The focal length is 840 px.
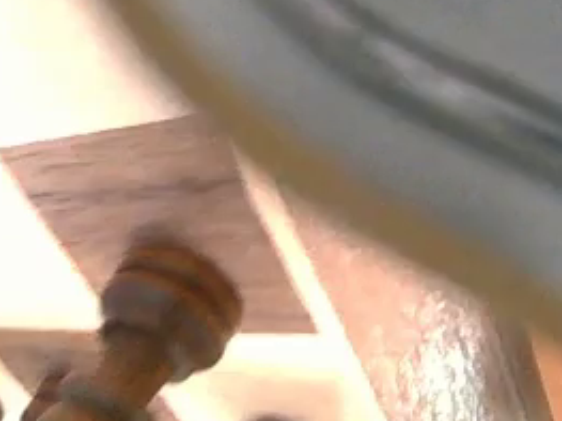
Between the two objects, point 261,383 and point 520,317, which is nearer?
point 520,317

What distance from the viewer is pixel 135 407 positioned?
0.083 m

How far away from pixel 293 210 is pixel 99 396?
1.06 inches

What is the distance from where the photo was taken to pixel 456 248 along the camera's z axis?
7.9cm

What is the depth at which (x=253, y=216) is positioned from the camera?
0.281 feet

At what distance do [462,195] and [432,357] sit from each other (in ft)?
0.072

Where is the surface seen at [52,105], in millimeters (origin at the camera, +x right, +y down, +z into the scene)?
(-24, -11, 86)

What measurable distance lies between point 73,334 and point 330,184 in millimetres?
54

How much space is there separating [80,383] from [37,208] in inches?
0.98

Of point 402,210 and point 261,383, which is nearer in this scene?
point 402,210

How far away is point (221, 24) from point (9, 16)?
0.023 meters

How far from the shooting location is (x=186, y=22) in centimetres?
7.3

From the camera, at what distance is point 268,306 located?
0.094 metres

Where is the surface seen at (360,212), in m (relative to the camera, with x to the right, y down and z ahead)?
(0.007, 0.000, 0.080)

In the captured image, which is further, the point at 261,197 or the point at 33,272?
the point at 33,272

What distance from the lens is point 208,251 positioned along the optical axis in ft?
0.302

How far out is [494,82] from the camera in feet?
0.245

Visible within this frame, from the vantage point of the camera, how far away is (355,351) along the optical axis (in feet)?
0.309

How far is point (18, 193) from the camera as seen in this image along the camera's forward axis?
0.322ft

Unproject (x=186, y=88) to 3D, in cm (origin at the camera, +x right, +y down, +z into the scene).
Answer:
(-0.9, -1.1, 7.8)
